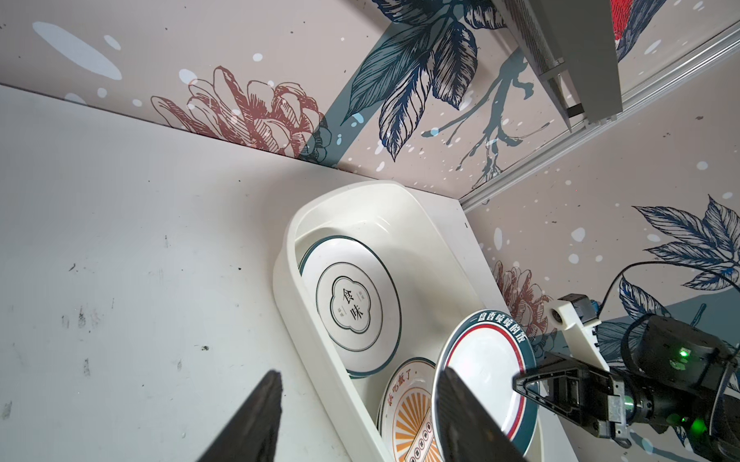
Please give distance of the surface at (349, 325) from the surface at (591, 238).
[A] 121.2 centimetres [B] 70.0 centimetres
B
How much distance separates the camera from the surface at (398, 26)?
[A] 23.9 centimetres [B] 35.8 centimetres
B
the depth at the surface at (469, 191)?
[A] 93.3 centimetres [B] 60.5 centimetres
A
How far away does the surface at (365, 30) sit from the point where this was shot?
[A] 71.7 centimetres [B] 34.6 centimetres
B
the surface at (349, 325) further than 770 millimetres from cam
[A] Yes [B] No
B
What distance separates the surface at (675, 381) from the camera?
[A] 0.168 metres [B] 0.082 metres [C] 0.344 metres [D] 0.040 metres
C
